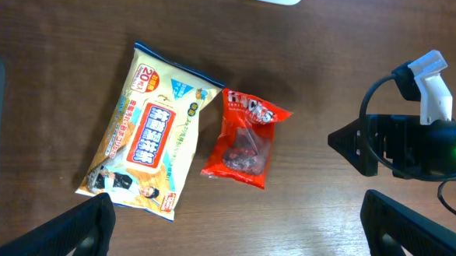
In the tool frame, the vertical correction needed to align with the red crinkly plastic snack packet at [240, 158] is 5.5 inches down.
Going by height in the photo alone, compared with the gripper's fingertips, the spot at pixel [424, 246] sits lower.
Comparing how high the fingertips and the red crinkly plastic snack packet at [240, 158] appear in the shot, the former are lower.
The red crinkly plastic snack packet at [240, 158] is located 10.5 inches from the end effector's fingertips.
